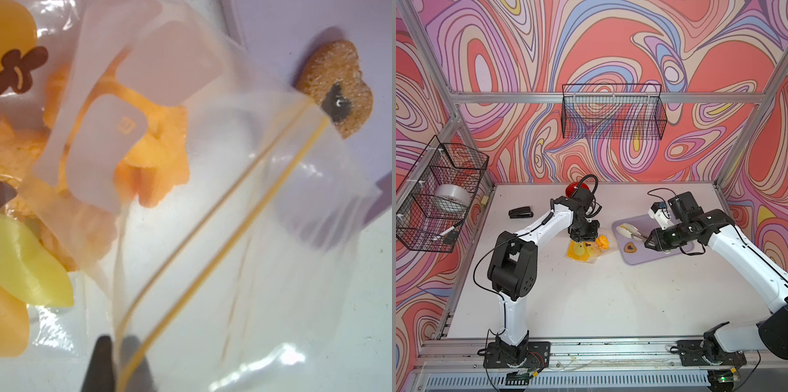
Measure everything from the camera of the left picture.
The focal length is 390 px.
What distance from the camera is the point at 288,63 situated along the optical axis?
20.3cm

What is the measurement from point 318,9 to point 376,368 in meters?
0.277

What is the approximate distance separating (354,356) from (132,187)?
0.855ft

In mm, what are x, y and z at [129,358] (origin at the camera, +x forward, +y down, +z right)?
(88, 33, -15)

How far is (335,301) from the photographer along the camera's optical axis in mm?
302

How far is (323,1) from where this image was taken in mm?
201

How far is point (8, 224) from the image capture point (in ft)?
0.425

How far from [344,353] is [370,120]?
0.554 ft

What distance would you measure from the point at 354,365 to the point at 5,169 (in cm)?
31.2

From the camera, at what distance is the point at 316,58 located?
0.208 meters

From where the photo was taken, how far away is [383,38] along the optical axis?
23.1 centimetres

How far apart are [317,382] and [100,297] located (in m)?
0.201

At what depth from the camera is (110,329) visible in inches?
8.21

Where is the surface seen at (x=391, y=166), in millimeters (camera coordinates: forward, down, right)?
(275, -20, 117)

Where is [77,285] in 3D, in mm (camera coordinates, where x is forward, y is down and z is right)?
(186, 40, -58)

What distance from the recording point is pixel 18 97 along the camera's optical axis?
0.124 meters

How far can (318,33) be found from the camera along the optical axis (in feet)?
0.678
